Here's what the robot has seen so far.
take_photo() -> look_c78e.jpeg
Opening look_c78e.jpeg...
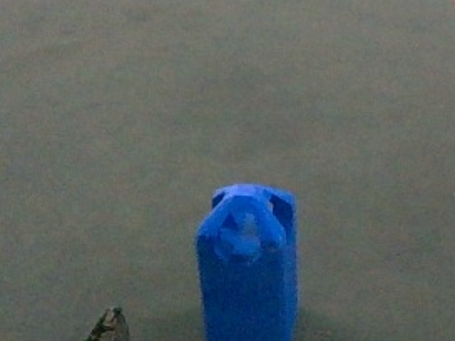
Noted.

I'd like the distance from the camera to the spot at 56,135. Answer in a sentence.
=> The distance from the camera to the spot at 56,135 comes out to 63.9 cm.
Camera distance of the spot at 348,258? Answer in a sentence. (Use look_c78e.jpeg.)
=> The spot at 348,258 lies at roughly 44.8 cm from the camera.
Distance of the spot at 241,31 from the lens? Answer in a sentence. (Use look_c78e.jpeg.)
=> The distance between the lens and the spot at 241,31 is 87.6 cm.
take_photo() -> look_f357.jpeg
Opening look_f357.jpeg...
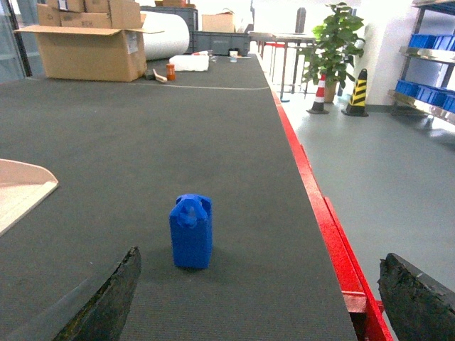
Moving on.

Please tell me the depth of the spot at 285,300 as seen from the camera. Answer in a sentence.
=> The depth of the spot at 285,300 is 32.8 cm.
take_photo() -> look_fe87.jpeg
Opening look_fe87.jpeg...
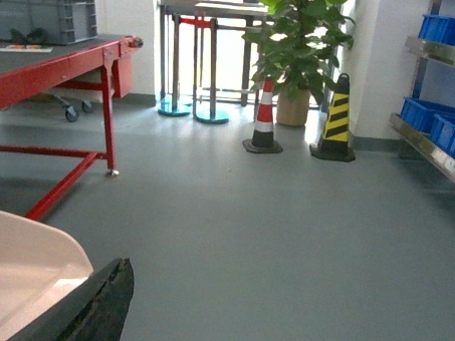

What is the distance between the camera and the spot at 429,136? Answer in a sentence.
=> The distance between the lens and the spot at 429,136 is 246.0 cm.
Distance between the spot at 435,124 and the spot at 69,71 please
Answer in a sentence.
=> As the crow flies, the spot at 435,124 to the spot at 69,71 is 204.8 cm.
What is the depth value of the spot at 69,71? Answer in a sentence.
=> The spot at 69,71 is at a depth of 183.6 cm.
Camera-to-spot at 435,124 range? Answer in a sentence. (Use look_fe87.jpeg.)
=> The spot at 435,124 lies at roughly 237.9 cm from the camera.
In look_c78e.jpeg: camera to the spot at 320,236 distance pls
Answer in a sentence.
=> The photo places the spot at 320,236 at a depth of 47.3 cm.
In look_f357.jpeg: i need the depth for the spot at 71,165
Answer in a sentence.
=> The distance from the camera to the spot at 71,165 is 62.8 cm.
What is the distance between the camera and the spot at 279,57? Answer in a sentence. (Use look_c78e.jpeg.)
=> Seen from the camera, the spot at 279,57 lies at a depth of 79.5 cm.
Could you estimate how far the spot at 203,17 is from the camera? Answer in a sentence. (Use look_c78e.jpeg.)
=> The spot at 203,17 appears at a camera distance of 92.7 cm.
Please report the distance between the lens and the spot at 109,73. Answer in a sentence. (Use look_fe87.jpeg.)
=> In camera coordinates, the spot at 109,73 has a depth of 231.6 cm.
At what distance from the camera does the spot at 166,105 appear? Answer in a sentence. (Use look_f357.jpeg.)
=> The spot at 166,105 appears at a camera distance of 108.3 cm.
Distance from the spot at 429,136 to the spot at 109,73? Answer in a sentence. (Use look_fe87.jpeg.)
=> Between the spot at 109,73 and the spot at 429,136, the distance is 196.8 cm.
